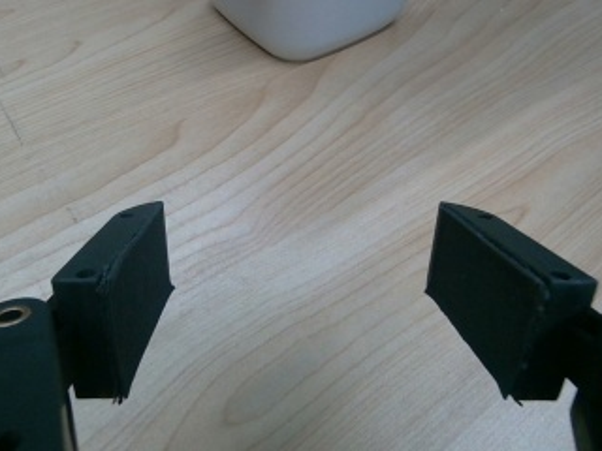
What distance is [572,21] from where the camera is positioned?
0.284 metres

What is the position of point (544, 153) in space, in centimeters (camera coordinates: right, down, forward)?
(11.9, -3.6, 21.1)

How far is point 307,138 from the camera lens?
202 millimetres

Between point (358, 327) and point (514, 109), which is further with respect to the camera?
point (514, 109)

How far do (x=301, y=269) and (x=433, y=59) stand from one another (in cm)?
16.4

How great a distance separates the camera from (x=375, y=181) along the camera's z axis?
0.626 ft

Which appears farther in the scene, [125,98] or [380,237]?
[125,98]

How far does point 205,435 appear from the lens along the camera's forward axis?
12.6 cm

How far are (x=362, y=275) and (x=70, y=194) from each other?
130 mm

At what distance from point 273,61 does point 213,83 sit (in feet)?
0.130

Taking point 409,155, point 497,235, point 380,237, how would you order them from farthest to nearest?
point 409,155 → point 380,237 → point 497,235

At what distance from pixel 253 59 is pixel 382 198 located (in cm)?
11.6

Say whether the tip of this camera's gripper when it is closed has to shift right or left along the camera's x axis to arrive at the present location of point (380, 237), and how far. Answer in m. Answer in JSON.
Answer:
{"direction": "right", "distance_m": 0.032}

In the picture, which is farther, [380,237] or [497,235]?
[380,237]

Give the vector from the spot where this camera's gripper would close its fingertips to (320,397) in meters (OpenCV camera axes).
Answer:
(0.006, 0.055, 0.024)

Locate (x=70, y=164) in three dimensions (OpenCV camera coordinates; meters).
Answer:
(-0.107, -0.028, 0.180)

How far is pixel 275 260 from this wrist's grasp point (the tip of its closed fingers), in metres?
0.054

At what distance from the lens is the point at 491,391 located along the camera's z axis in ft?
0.472

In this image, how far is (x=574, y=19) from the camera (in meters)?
0.285

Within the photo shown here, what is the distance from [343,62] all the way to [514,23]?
4.97 inches

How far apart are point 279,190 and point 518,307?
129 millimetres

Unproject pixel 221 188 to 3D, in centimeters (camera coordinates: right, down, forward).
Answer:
(-3.6, -1.6, 18.0)

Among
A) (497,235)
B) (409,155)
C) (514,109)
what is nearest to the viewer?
(497,235)

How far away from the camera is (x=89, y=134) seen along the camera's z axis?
0.192 meters

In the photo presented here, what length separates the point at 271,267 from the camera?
161mm

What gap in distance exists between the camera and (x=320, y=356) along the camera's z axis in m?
0.144

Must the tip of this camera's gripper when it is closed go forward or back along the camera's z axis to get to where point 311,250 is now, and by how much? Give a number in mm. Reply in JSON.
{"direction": "forward", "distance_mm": 55}
